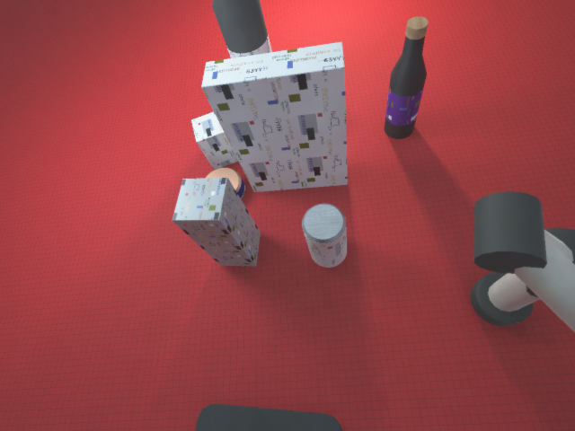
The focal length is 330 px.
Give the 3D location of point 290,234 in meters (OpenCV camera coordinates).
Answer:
(0.006, 0.037, 0.628)

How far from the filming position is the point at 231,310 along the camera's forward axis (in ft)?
1.906

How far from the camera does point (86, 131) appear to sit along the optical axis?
867mm

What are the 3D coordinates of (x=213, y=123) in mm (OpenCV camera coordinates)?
(-149, -185, 663)

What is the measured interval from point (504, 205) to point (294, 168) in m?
0.362

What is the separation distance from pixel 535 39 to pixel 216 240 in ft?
2.738

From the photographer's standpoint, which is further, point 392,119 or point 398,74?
point 392,119

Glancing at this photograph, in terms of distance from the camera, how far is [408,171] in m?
0.646

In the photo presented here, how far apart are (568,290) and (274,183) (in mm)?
471

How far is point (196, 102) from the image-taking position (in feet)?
2.770

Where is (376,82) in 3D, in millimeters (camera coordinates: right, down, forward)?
(208, -311, 769)

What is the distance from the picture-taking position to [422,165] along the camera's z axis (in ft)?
2.122

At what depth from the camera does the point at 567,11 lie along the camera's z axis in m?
0.767

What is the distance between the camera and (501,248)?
297 mm

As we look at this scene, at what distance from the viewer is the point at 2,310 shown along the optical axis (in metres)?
0.662

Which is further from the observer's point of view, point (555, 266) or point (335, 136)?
point (335, 136)

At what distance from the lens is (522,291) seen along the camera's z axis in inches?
15.86

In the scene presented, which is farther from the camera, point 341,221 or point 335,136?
point 335,136

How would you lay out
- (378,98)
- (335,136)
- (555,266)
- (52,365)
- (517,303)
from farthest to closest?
(378,98) → (52,365) → (335,136) → (517,303) → (555,266)

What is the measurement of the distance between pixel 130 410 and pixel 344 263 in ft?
1.399

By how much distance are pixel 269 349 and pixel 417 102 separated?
0.508 meters

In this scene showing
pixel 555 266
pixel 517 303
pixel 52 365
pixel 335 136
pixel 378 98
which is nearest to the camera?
pixel 555 266

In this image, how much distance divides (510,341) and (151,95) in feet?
3.122
